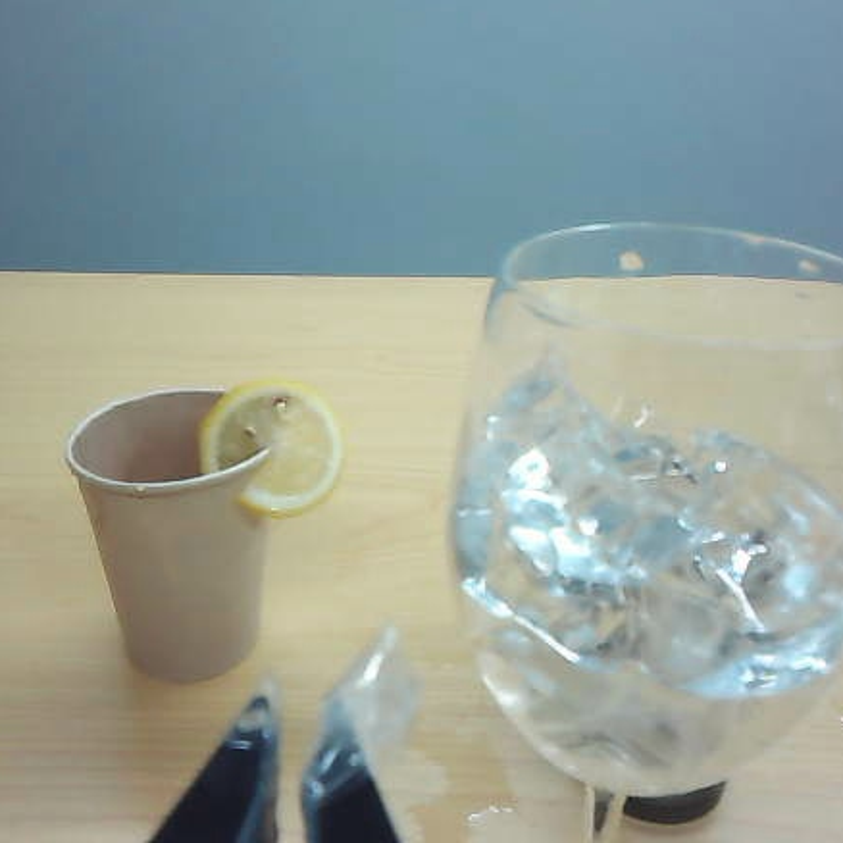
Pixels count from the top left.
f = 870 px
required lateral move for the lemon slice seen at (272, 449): Left
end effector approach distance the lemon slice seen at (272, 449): 7 inches
